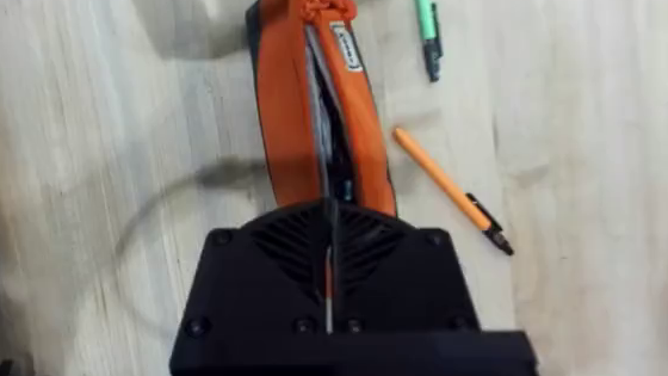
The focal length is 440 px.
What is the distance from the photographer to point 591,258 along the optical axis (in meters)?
0.39

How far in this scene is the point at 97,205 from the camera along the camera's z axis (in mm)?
335

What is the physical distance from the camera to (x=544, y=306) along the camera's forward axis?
394mm

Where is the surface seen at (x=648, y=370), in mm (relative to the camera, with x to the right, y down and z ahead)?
(290, 168, 415)

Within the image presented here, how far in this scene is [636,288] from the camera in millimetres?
404

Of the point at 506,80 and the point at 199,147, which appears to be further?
the point at 506,80

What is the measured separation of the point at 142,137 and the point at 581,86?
0.37 metres

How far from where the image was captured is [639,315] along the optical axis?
40.7 cm

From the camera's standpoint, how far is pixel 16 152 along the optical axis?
323 mm

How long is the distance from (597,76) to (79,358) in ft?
1.60

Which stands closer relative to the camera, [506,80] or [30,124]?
[30,124]

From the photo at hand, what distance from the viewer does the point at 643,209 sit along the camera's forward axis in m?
0.40

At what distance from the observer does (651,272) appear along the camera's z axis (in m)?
0.40

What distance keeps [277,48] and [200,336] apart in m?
0.20

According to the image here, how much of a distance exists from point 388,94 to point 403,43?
0.04 m

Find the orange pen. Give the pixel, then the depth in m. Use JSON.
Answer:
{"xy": [451, 196], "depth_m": 0.364}

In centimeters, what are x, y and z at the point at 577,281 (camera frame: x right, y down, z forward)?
(21.6, 8.3, 39.5)

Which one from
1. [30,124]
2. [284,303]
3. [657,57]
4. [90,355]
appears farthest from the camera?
[657,57]
